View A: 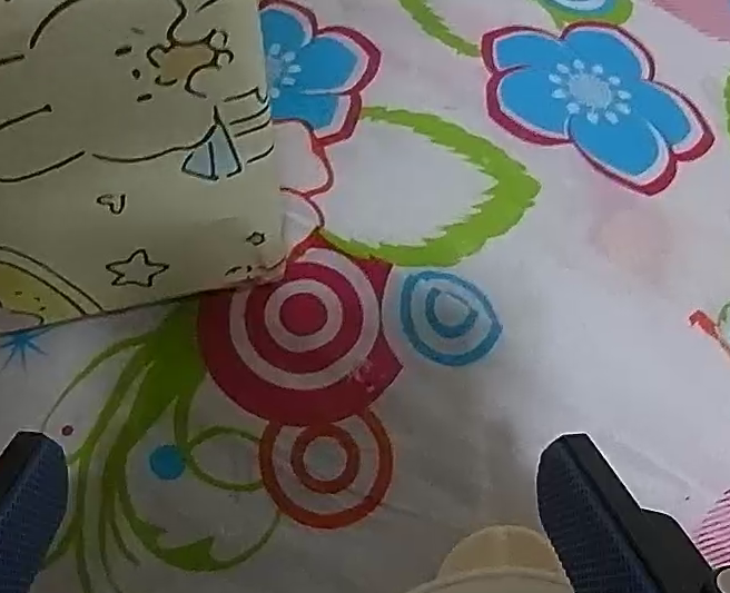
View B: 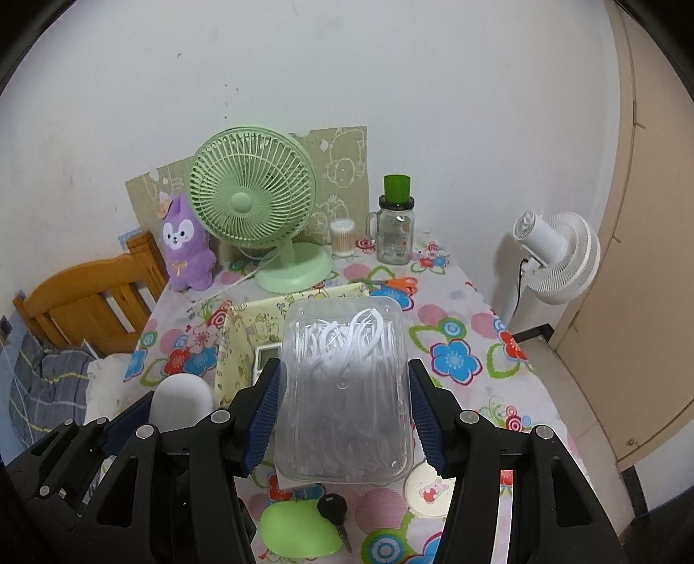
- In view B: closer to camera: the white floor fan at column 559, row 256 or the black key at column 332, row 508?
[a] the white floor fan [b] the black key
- [b]
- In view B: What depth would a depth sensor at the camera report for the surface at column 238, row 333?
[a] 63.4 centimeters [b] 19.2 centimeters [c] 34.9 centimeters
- [c]
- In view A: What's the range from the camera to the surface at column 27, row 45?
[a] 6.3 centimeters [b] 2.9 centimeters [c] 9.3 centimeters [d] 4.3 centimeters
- [c]
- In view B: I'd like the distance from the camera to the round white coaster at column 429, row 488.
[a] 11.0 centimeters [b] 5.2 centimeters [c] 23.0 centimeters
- [c]
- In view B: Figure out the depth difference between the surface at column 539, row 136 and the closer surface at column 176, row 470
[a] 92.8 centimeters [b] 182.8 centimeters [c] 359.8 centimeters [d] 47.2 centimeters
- [d]
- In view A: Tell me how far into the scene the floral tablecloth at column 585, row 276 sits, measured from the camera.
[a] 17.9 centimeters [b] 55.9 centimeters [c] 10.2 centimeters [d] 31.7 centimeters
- [a]
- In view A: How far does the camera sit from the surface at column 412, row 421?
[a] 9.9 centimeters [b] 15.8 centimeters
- [b]
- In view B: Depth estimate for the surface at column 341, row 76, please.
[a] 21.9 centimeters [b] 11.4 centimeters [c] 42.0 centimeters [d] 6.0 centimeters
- [c]
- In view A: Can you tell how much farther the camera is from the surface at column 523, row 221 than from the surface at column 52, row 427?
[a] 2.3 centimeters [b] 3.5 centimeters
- [b]
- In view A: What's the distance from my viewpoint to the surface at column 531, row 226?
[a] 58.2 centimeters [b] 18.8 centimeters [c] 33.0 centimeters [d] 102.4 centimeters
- [b]
